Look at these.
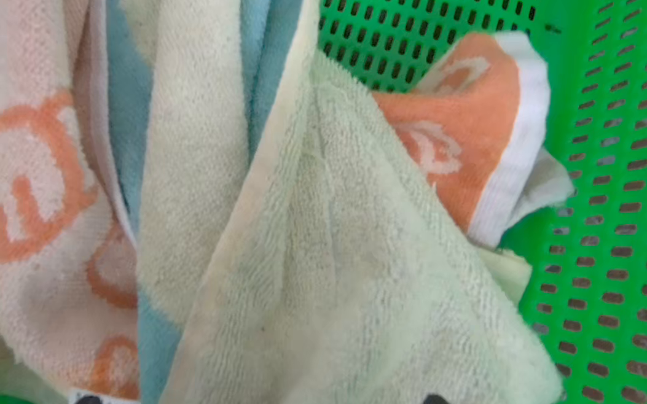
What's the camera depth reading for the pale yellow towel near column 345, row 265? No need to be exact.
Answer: 5 inches.
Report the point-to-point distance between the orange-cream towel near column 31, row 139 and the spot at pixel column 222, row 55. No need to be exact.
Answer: 2 inches.
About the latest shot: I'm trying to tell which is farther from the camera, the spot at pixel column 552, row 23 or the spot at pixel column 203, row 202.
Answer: The spot at pixel column 552, row 23.
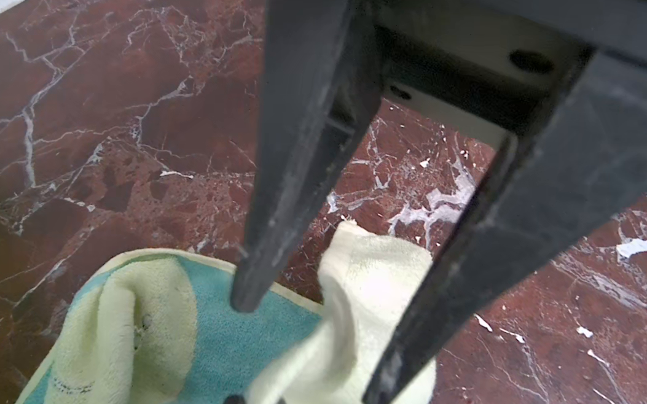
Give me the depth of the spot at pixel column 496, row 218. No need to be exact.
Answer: 3 inches.
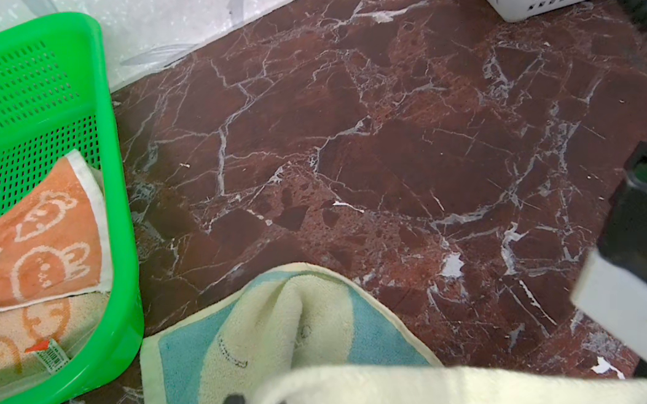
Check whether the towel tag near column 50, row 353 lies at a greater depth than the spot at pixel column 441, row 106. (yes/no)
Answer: No.
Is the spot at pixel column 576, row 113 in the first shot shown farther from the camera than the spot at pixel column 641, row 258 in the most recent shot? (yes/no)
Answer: Yes.
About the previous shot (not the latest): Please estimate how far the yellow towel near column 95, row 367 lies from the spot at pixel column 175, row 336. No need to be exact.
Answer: 2 inches.
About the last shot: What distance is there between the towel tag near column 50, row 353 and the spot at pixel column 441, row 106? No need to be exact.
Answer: 15 inches.
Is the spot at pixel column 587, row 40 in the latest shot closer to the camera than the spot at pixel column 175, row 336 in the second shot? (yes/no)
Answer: No.
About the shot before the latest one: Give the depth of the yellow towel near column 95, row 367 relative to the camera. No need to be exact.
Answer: 9 inches.
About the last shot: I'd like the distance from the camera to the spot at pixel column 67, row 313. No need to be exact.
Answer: 12 inches.
